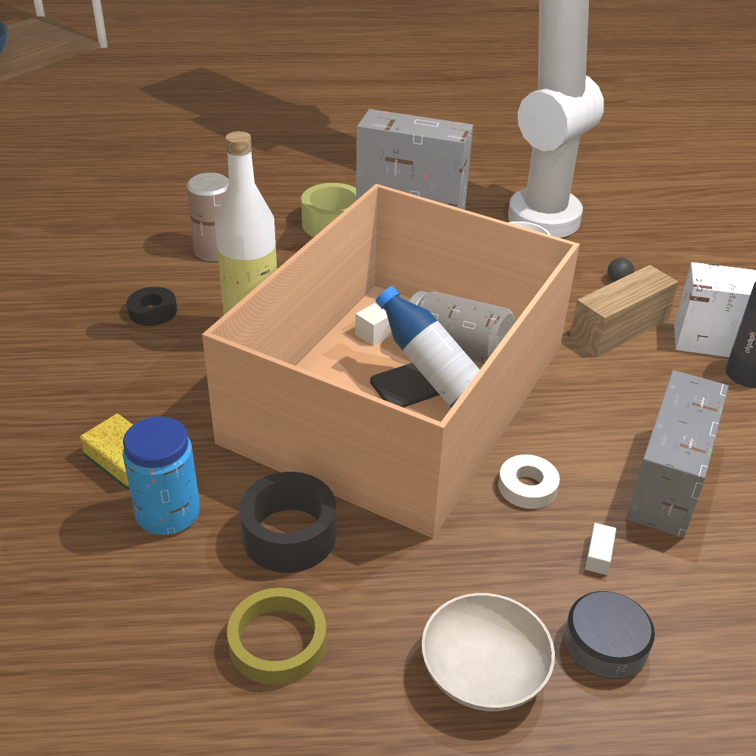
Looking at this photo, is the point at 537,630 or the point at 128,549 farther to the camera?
the point at 128,549

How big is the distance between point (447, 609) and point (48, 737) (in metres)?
0.394

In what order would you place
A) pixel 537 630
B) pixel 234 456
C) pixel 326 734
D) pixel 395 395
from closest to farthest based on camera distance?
pixel 326 734, pixel 537 630, pixel 234 456, pixel 395 395

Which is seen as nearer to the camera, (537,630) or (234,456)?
(537,630)

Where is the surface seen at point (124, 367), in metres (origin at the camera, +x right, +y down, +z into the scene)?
(-0.340, -0.014, 1.285)

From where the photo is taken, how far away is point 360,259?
1365 millimetres

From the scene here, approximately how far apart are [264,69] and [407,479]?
130.0 cm

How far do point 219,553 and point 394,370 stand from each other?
0.361 m

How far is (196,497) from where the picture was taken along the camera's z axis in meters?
1.068

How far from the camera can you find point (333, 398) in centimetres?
102.1

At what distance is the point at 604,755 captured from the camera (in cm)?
88.2

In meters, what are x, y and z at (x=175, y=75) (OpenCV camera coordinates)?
(-0.425, -0.637, 2.016)

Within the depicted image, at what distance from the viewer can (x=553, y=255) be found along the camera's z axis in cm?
125.5

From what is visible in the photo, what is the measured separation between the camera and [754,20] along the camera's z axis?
235.4 cm

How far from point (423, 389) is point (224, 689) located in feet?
1.575

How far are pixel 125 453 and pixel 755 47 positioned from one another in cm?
186.4

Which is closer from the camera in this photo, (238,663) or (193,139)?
(238,663)

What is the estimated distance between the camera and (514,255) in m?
1.286

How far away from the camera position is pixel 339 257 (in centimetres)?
130.1

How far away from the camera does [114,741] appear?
88.0cm

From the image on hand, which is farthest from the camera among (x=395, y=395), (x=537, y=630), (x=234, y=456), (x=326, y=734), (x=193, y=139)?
(x=193, y=139)

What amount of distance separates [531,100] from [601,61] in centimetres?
79.0

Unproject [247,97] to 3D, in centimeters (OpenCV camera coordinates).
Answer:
(-26.4, -56.9, 194.3)
